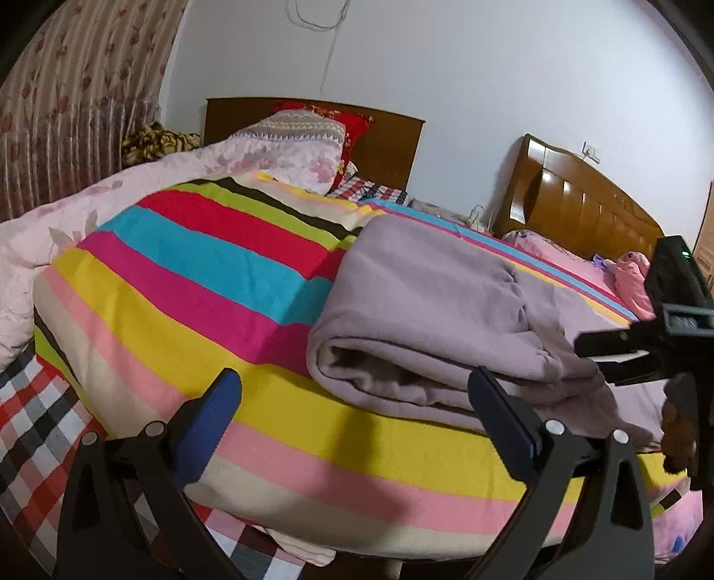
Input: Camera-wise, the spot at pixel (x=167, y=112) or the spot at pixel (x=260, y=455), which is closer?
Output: spot at pixel (x=260, y=455)
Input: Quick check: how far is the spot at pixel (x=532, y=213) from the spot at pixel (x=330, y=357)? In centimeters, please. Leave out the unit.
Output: 161.8
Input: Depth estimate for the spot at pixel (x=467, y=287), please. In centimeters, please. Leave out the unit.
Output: 19.9
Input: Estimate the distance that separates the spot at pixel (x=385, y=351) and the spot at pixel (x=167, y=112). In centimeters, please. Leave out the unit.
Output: 249.5
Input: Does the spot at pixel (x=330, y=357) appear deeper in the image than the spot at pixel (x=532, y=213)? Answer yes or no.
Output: no
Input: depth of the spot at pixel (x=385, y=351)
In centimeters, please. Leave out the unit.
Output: 12.6
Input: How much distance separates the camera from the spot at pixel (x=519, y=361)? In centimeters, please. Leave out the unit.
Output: 14.4
